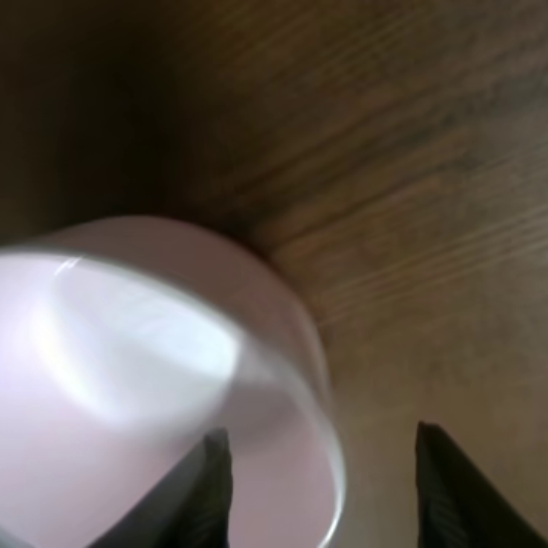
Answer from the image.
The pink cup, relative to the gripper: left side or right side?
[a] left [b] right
[a]
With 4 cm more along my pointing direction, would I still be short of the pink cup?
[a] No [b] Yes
[b]
